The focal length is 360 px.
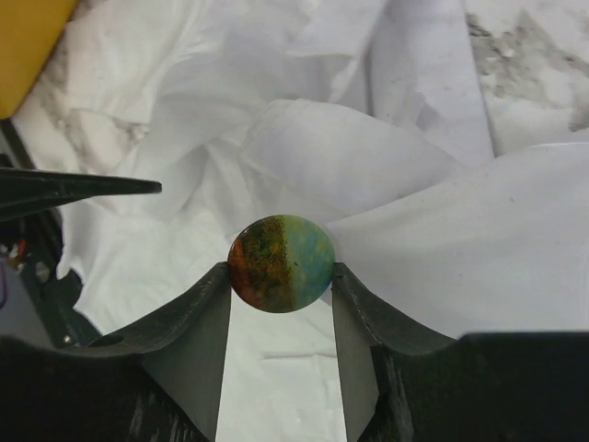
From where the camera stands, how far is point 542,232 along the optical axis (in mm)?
208

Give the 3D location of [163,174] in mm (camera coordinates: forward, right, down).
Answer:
(277, -103, -37)

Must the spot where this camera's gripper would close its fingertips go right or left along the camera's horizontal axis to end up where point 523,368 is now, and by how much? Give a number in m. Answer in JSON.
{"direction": "right", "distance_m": 0.026}

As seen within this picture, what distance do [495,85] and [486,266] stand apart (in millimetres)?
111

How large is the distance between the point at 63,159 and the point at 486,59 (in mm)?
474

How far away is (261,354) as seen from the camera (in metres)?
0.33

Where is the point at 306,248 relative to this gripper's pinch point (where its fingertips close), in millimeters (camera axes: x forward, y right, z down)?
(-12, 10, -10)

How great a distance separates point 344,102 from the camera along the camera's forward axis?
0.25 metres

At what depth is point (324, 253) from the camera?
0.459 feet

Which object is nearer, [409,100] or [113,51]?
[409,100]

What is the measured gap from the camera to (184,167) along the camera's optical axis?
280 mm

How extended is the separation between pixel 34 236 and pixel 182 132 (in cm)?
38.7

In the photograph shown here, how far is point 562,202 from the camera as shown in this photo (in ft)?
0.66

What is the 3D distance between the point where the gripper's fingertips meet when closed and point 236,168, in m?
0.15

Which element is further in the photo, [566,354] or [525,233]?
[525,233]

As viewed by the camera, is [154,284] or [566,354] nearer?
[566,354]

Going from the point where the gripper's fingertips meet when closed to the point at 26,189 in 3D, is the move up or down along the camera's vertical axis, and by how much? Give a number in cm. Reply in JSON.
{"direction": "up", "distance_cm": 3.1}

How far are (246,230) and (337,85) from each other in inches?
6.47

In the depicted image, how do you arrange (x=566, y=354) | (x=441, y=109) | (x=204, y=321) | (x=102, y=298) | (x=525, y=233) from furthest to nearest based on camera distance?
(x=102, y=298) > (x=441, y=109) > (x=525, y=233) > (x=204, y=321) > (x=566, y=354)

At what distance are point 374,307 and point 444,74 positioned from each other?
19.6 centimetres

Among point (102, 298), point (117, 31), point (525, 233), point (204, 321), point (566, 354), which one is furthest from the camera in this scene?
point (102, 298)

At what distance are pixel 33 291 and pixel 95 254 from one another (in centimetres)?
18.5

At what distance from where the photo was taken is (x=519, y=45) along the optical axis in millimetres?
210

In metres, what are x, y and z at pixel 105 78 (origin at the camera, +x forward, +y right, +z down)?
(0.389, -0.208, -0.157)

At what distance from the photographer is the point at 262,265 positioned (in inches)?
5.34

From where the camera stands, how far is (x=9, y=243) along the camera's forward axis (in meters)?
0.50

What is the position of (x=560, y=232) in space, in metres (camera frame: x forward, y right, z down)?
(0.205, 0.151, 0.005)
